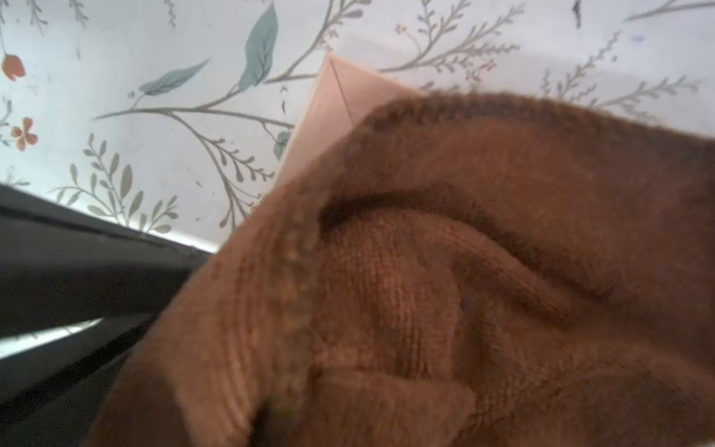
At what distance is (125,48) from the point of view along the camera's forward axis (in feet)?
0.419

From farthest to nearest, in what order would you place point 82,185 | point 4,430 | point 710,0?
point 82,185, point 710,0, point 4,430

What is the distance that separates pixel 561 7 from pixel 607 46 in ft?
0.058

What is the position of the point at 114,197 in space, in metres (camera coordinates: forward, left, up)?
(0.125, 0.092, 0.009)

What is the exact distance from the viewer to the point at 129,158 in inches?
4.94

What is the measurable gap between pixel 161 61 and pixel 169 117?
2.0 centimetres

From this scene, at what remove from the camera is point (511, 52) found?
4.30 inches

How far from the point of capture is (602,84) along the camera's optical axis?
10.5cm

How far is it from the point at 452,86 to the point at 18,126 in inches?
6.62

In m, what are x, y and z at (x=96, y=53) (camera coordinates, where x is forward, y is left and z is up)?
(0.129, 0.101, 0.061)

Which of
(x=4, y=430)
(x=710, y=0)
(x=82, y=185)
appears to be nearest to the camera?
(x=4, y=430)

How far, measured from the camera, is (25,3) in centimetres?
13.5

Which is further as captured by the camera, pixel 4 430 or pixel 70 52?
pixel 70 52

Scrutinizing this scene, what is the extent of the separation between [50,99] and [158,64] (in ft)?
0.158

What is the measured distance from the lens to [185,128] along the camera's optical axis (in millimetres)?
123

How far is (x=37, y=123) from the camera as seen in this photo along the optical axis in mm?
131

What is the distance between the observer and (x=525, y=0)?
110 mm

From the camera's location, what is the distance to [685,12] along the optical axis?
4.08 inches

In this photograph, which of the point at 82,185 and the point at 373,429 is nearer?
the point at 373,429

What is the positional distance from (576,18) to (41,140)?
0.640 feet

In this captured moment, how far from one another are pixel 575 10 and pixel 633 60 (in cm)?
2.2

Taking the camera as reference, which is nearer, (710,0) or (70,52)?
(710,0)

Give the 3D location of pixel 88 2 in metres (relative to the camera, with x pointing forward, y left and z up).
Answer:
(0.131, 0.105, 0.080)
